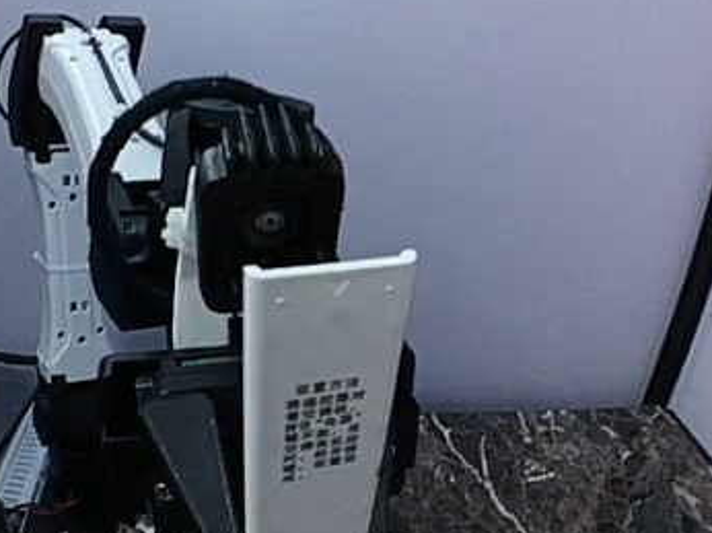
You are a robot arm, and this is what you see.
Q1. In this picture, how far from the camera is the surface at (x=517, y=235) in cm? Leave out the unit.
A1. 84.7

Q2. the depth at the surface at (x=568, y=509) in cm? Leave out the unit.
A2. 72.4

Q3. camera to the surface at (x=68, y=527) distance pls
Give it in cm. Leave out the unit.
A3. 57.9

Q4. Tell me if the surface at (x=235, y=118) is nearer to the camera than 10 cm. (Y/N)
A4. N.

